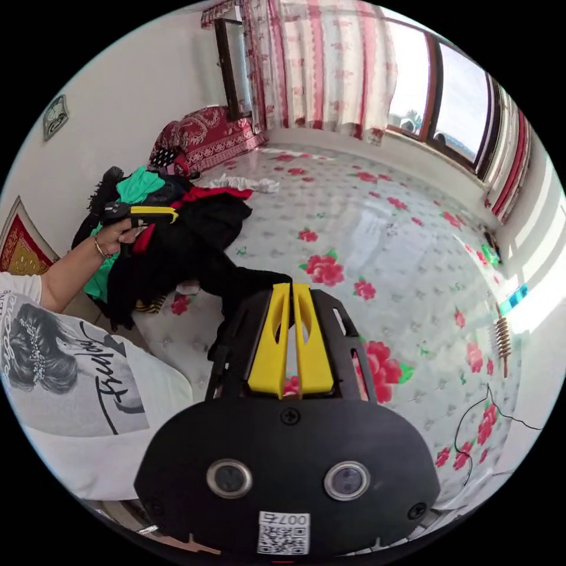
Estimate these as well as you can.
Tell me the distance from the camera to the spot at pixel [265, 244]. Answer: About 32 inches
How far does the camera sit from the spot at pixel [325, 163]? Answer: About 56 inches
Looking at this photo, is the spot at pixel [361, 311] or the spot at pixel [182, 181] farther from where the picture was taken? Answer: The spot at pixel [182, 181]
What's the 3D distance the spot at pixel [265, 244] to the spot at pixel [157, 347]? Answer: About 27 inches
More than 14 inches between the camera and the spot at pixel [199, 329]? Answer: Yes
